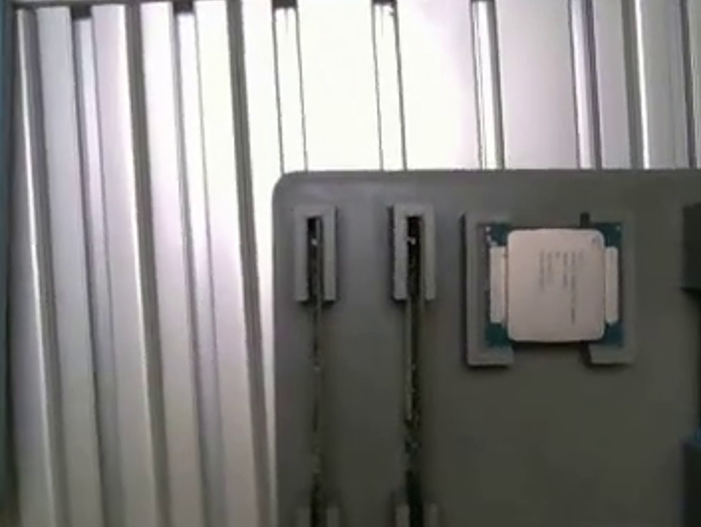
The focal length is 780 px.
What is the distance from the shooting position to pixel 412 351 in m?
0.300

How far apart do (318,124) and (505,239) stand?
0.287 ft

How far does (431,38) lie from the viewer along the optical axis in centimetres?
31.8

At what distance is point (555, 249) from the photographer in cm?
29.3

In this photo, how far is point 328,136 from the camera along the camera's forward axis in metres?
0.315

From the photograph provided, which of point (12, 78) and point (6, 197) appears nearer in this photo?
point (6, 197)

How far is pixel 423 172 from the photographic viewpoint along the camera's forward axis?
30.7 centimetres

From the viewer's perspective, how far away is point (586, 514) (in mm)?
305

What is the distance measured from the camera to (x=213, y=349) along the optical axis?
12.35 inches

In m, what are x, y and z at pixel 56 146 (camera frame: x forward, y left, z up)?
(0.314, 0.118, 0.047)

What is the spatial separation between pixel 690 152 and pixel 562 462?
0.136 meters

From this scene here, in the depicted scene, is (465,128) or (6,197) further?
(465,128)

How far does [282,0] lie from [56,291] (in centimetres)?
14.8

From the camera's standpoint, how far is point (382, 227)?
305mm

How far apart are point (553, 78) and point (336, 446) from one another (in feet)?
0.560

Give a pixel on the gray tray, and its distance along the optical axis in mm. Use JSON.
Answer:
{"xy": [594, 458], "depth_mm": 305}

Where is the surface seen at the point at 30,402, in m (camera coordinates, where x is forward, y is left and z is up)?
(0.310, 0.127, -0.056)
